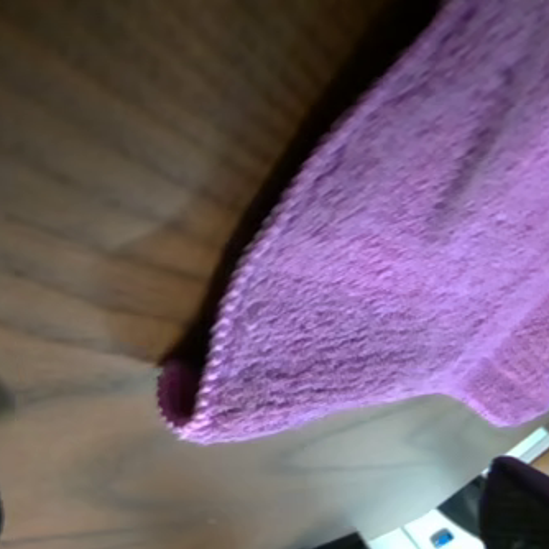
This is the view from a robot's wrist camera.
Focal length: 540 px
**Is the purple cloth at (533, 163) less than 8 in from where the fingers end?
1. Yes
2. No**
1

